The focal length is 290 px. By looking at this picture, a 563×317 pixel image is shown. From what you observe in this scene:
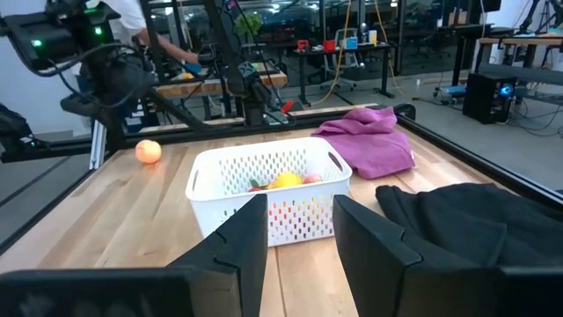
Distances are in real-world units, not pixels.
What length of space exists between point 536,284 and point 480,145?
3034mm

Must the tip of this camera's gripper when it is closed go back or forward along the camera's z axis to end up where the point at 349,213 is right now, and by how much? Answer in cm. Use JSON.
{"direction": "back", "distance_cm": 1.8}

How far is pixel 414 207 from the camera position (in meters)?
0.389

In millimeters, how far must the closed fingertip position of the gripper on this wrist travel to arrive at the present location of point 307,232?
251

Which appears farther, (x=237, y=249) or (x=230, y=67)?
(x=230, y=67)

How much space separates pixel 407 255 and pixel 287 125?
2.332ft

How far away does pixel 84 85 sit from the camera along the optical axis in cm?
49.4

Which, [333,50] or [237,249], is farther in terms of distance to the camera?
[333,50]

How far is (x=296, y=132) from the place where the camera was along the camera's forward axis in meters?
0.754

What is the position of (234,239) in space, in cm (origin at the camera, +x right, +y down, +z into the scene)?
(-1.1, 2.0, 7.0)

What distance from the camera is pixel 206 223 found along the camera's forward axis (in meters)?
0.318

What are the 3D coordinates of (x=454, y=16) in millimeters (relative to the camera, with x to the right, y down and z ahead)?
(2125, -1724, 3457)

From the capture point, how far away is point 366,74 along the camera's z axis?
14.286ft

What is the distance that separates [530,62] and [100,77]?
4067 mm

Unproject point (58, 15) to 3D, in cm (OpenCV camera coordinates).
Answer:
(-32.0, -20.6, 41.0)

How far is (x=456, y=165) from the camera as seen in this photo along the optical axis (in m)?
0.513

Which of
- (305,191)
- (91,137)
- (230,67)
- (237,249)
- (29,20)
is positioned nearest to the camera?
(237,249)

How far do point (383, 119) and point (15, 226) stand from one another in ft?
2.347

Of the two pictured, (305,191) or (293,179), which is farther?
(293,179)

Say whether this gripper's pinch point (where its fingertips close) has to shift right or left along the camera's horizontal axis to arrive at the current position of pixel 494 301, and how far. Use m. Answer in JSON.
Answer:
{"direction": "right", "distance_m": 0.019}

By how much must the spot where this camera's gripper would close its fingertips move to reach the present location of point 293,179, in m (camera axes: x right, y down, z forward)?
(0.008, 0.011, 0.294)

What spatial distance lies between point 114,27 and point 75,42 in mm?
73

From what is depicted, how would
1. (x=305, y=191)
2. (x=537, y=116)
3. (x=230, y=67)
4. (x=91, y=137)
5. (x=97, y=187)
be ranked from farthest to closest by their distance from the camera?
(x=537, y=116), (x=91, y=137), (x=230, y=67), (x=97, y=187), (x=305, y=191)

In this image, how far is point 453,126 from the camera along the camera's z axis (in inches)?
119.93

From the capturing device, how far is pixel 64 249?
0.380m

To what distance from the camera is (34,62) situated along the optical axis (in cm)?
40.4

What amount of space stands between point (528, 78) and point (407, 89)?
156.7 cm
